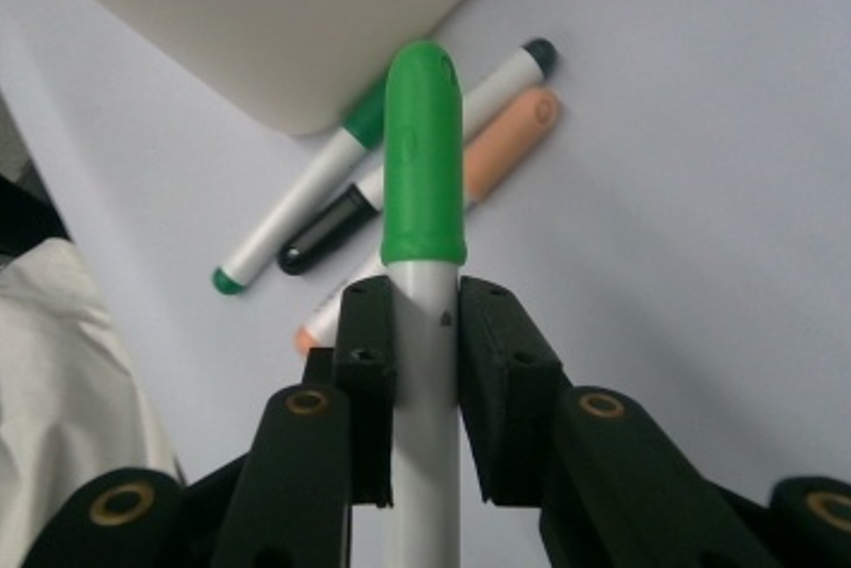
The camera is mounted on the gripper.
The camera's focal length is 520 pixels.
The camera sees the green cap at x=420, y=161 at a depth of 0.10 m.
